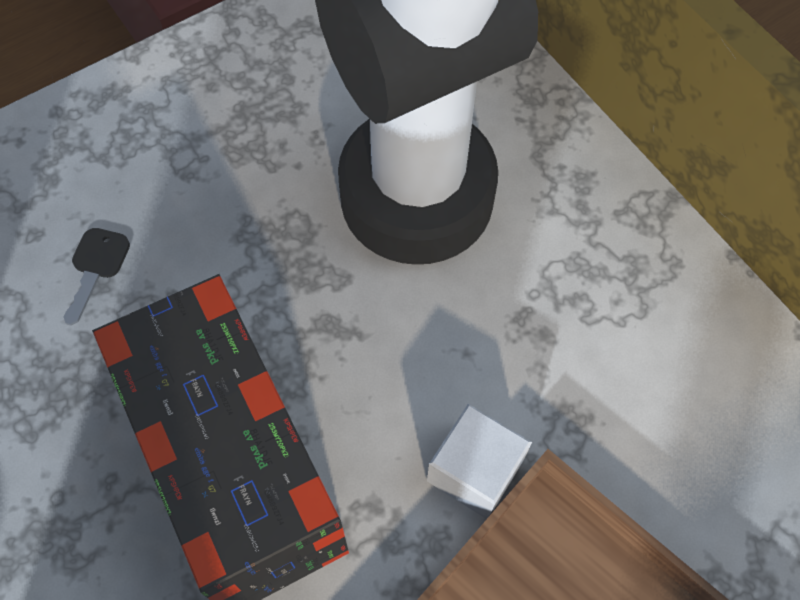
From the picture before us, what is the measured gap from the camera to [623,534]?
43.6 cm

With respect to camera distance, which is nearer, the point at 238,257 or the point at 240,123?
the point at 238,257

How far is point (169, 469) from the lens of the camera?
37.7 cm

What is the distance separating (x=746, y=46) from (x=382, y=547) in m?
0.292

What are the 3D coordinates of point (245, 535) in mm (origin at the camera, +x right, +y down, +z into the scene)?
(-62, 94, 366)

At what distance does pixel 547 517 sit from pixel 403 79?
220 millimetres

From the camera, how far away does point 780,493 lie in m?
0.451

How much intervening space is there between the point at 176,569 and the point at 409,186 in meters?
0.218

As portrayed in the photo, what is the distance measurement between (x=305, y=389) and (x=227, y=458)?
98 mm

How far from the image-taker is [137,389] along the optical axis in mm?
392

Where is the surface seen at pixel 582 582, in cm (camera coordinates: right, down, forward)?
(8.6, 13.3, 43.0)

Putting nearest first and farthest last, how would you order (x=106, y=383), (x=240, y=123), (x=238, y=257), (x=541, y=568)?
1. (x=541, y=568)
2. (x=106, y=383)
3. (x=238, y=257)
4. (x=240, y=123)

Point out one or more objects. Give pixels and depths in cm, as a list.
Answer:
- box (220,445): 38.2 cm
- key (95,265): 50.0 cm

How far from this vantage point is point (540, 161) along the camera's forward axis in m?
0.534

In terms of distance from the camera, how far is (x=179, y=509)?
1.214 ft

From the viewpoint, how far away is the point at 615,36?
1.641 feet

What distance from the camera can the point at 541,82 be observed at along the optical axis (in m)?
0.558
